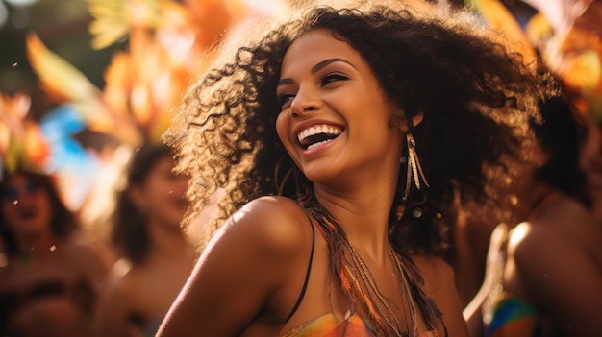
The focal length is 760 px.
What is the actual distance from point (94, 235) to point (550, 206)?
438 cm

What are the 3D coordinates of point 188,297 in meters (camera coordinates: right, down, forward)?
(-0.31, 0.35, 2.08)

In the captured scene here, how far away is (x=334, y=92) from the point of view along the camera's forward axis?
237 cm

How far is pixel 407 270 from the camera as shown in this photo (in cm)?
266

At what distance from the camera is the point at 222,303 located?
6.75ft

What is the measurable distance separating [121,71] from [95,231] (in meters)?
1.46

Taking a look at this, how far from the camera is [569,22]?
14.6 ft

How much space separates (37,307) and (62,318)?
191 mm

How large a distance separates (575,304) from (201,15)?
315 centimetres

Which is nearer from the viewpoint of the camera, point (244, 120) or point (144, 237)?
point (244, 120)

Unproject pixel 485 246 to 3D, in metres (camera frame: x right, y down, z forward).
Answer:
(1.06, 0.45, 4.38)

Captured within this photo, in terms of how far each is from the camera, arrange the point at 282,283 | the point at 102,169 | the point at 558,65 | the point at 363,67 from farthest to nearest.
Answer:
the point at 102,169 > the point at 558,65 > the point at 363,67 > the point at 282,283

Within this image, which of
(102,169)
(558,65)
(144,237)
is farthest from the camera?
(102,169)

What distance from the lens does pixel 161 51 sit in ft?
20.3

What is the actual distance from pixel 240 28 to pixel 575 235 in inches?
69.9

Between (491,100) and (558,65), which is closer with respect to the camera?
(491,100)

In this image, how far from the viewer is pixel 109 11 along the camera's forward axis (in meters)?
6.71

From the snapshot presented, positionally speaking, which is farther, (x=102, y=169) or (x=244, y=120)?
(x=102, y=169)

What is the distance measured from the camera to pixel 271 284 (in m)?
2.08

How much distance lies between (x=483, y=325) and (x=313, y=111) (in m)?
1.88

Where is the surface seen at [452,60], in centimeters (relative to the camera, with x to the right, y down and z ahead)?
(55, -40, 277)

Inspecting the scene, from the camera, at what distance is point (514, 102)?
2.90m

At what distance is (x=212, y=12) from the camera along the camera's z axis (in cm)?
519
